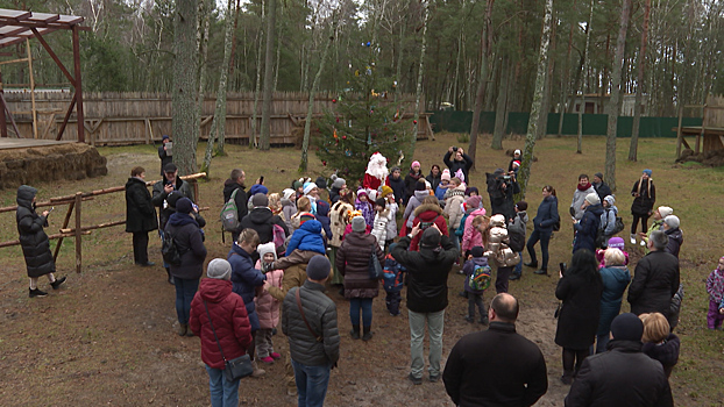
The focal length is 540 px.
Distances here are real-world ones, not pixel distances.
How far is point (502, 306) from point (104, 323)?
5.51 meters

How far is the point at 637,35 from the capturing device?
39719mm

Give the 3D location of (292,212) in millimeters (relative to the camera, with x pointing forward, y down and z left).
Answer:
(8828, 143, 1131)

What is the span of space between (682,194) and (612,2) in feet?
66.6

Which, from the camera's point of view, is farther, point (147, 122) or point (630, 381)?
point (147, 122)

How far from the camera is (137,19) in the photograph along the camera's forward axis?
186ft

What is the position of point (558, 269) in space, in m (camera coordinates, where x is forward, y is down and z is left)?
(11.10, 1.35, -4.03)

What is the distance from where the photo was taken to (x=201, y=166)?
18.9 meters

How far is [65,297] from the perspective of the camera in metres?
7.86

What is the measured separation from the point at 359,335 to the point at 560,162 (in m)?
22.8

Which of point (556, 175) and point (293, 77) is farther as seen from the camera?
point (293, 77)

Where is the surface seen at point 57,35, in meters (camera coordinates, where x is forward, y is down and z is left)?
(41.88, -13.03, 23.58)

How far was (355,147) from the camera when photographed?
43.3 feet

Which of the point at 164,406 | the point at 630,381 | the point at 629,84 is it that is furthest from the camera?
the point at 629,84

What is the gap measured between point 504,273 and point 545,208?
93.6 inches

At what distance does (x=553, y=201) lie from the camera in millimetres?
10047

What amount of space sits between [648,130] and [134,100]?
36991 mm

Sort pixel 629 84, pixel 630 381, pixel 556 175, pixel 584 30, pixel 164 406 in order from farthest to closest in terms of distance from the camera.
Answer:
pixel 629 84
pixel 584 30
pixel 556 175
pixel 164 406
pixel 630 381

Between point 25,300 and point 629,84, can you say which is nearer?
point 25,300

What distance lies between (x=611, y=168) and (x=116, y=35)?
155 feet

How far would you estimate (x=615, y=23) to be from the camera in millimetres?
33688

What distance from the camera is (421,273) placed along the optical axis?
593 centimetres

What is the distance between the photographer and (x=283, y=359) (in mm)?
6570
